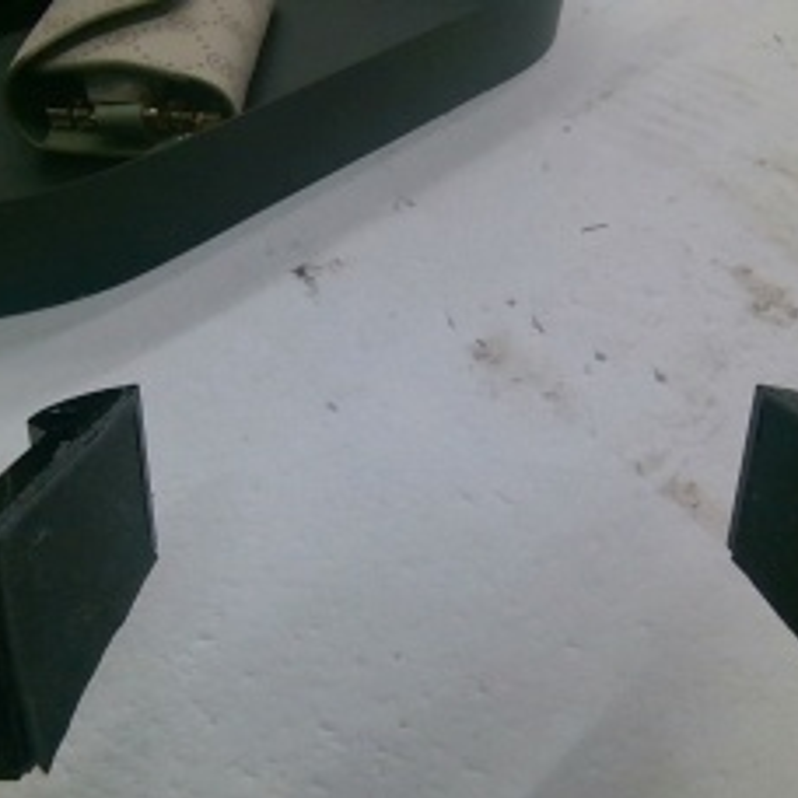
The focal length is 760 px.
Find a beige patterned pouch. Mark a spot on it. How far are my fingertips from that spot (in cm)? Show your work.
Where the fingertips would meet: pixel (443, 463), depth ≈ 11.2 cm
Beige patterned pouch: pixel (131, 75), depth ≈ 20.1 cm
Forward = object depth - fingertip depth = 20.1 - 11.2 = 8.9 cm
Right of the fingertips ≈ -7.5 cm
Down from the fingertips ≈ -9.8 cm
Distance = sqrt(forward^2 + right^2 + down^2) = sqrt(8.9^2 + (-7.5)^2 + (-9.8)^2) = 15.2 cm
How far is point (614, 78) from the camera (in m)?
0.27
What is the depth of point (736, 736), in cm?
12.2
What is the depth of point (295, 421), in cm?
15.9
